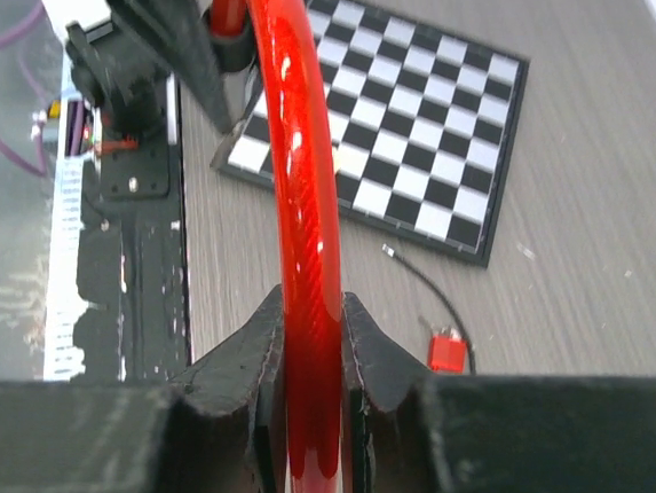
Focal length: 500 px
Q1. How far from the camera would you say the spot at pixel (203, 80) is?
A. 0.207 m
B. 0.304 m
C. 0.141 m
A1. A. 0.207 m

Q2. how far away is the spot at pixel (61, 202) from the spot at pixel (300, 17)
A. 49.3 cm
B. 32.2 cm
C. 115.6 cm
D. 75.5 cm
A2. A. 49.3 cm

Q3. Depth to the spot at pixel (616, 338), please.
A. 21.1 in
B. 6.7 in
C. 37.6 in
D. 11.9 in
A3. A. 21.1 in

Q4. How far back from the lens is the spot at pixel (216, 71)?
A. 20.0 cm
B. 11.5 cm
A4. A. 20.0 cm

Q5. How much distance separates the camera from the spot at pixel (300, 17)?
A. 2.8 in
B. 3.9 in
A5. B. 3.9 in

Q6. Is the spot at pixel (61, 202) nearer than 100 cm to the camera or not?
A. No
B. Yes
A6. B. Yes

